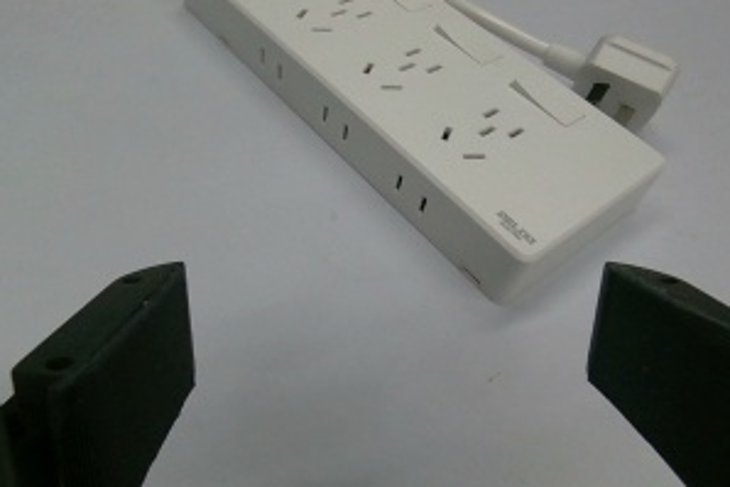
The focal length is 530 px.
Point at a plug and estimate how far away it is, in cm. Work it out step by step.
Pixel: (625, 74)
Edge pixels: (590, 54), (660, 100)
Apparent size = sqrt((660 - 590)^2 + (100 - 54)^2) = 84 px
True size: about 3.3 cm
Depth = focal length * true size / apparent size = 530 * 3.3 / 84 = 20.8 cm
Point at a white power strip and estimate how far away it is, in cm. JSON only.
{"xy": [510, 172], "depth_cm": 18.1}
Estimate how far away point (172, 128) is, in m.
0.21
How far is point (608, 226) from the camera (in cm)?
20.0
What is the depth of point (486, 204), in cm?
17.2
